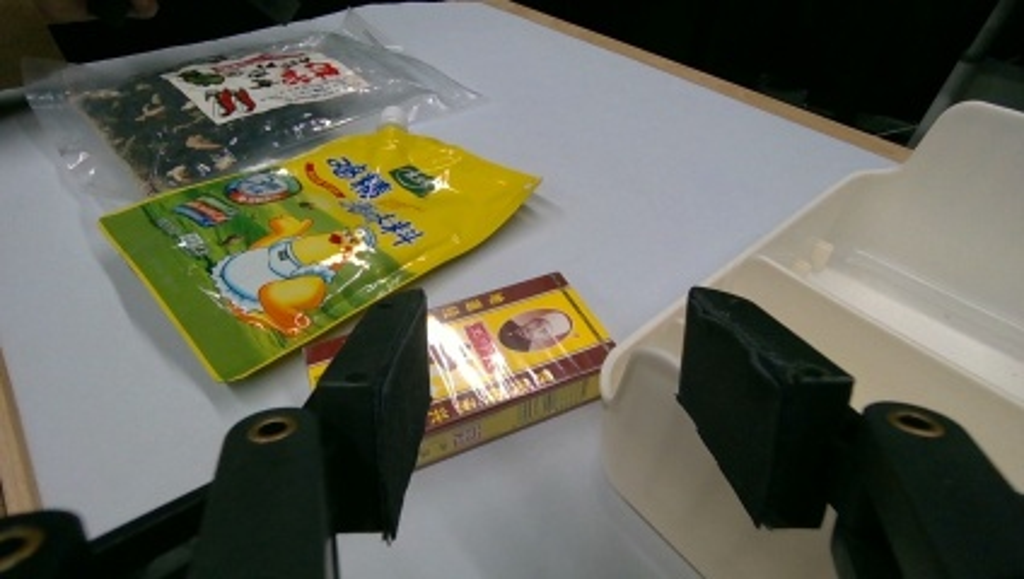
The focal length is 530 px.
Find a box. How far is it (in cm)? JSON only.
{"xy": [520, 343], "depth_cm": 22.0}
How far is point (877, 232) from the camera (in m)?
0.280
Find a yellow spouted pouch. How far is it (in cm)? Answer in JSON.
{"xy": [264, 249], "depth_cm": 26.4}
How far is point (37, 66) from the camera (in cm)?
41.6
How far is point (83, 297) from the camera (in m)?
0.266
